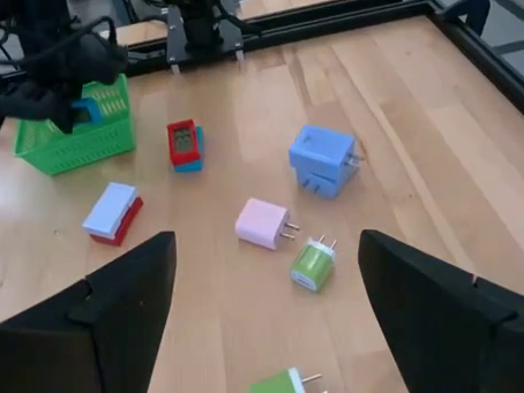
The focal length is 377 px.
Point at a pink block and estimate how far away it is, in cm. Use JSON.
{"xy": [262, 223], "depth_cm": 36.9}
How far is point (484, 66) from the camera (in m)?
0.491
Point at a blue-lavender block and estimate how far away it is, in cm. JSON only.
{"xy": [323, 159], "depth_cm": 37.0}
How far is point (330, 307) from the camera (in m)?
0.331
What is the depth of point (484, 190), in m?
0.381
